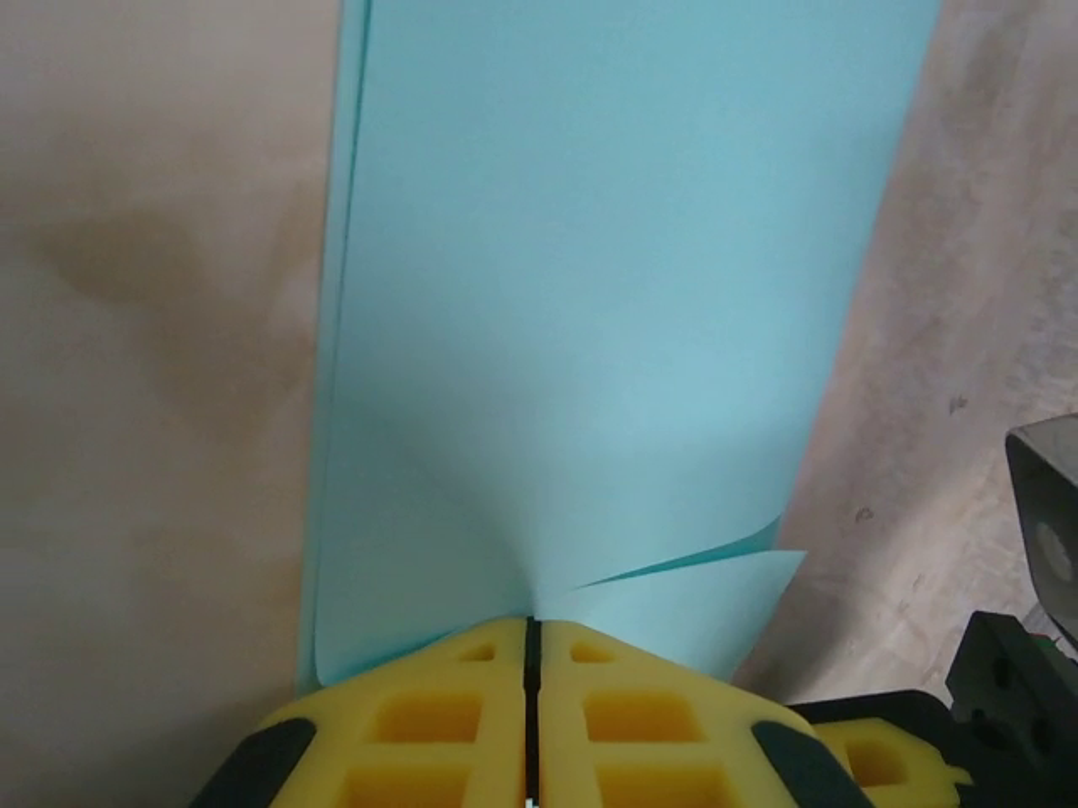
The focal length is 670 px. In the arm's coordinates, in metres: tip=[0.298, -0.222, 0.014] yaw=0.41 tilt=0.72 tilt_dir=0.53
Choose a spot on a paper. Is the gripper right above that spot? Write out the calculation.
Paper: pixel (608, 206)
Where the gripper would land: (520, 640)
Offset right in the picture ≈ 0.013 m
Offset up in the picture ≈ 0.060 m
Picture right, in the arm's axes = (cos(yaw), sin(yaw)) = (cos(0.41), sin(0.41)) = (0.917, 0.399)
Picture up, in the arm's axes = (-sin(yaw), cos(yaw)) = (-0.399, 0.917)
Move = offset right · picture right + offset up · picture up = 0.013 · (0.917, 0.399) + 0.060 · (-0.399, 0.917) = (-0.012, 0.060) m
Target = tip + move = (0.298, -0.222) + (-0.012, 0.060) = (0.286, -0.162) m
Distance to move = √((-0.012)² + 0.060²) = 0.061 m
Lined up (within 0.02 m)? 0.061 ≥ 0.02, so no
